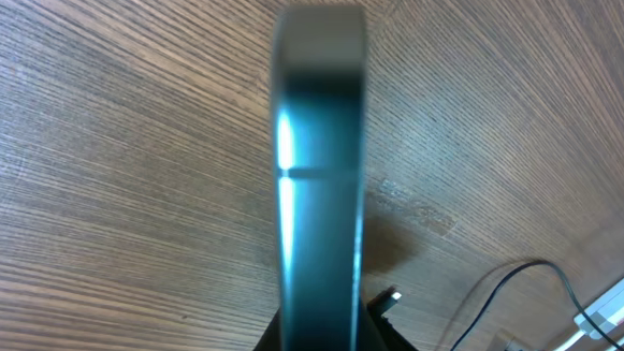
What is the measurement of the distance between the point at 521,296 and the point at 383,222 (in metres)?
0.24

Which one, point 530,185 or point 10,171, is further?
point 530,185

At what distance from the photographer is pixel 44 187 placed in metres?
0.16

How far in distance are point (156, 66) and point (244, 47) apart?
0.04 m

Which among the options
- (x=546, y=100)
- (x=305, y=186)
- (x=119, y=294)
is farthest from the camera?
(x=546, y=100)

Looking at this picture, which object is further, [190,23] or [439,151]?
[439,151]

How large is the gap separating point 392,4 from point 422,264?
0.20 metres

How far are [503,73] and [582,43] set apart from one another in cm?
5.9

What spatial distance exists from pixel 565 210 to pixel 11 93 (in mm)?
392

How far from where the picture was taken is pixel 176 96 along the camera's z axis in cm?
16.1

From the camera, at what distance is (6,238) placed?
172mm

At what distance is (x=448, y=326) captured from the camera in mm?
353

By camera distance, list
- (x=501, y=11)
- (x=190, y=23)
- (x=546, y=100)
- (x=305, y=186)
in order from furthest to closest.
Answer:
(x=546, y=100) → (x=501, y=11) → (x=190, y=23) → (x=305, y=186)

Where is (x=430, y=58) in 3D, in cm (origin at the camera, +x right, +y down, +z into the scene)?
(6.5, -6.4, 18.9)

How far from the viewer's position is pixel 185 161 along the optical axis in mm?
178

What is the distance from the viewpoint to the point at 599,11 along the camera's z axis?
205 millimetres

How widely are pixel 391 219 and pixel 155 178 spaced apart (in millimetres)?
153

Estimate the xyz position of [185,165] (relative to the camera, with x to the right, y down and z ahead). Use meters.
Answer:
(-0.064, -0.005, 0.179)

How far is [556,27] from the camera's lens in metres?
0.20

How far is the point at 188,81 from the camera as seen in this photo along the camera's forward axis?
159mm

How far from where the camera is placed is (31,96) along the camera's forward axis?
14.5cm

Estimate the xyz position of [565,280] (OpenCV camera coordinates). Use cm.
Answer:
(28.9, 12.0, 38.0)

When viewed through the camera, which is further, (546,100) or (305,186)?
(546,100)
